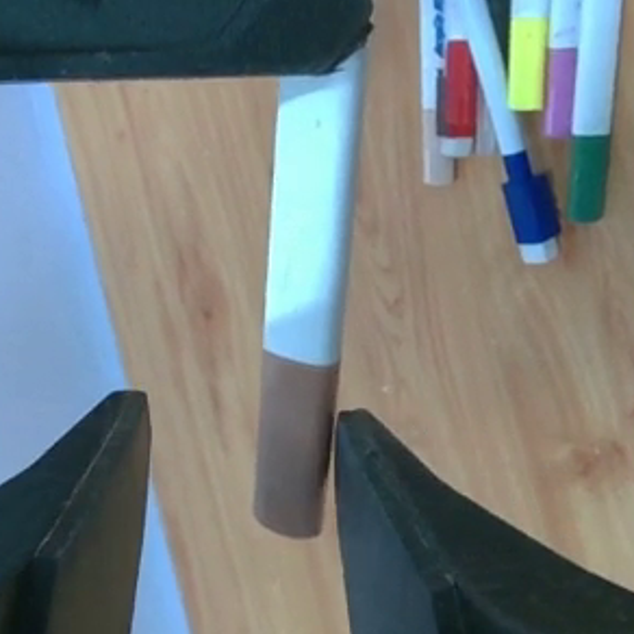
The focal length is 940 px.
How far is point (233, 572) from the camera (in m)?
0.622
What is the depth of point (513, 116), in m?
0.328
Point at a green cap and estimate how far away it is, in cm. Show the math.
Pixel: (589, 148)
Edge pixels: (589, 137), (589, 222)
Apparent span = 222 − 137 = 85 px
Real span ≈ 2.9 cm
Distance = focal length × real span / apparent span = 940 × 2.9 / 85 = 32.1 cm
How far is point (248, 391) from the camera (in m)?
0.555
